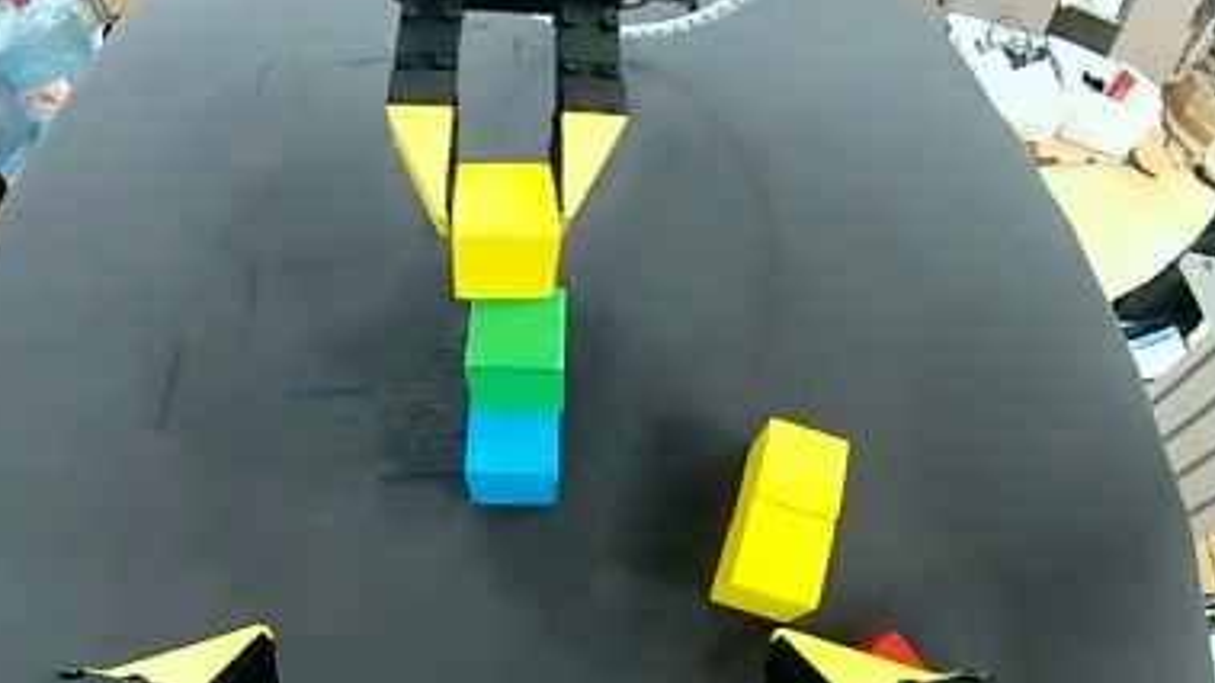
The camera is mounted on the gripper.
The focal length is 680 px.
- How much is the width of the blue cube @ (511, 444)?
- Probably around 3.0 cm.
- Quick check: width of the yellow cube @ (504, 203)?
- 3.0 cm wide.
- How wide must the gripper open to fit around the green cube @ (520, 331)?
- 3.0 cm wide.
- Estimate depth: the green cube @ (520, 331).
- The camera is 20.6 cm from the green cube @ (520, 331).
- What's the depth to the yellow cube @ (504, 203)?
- 19.3 cm from the camera.
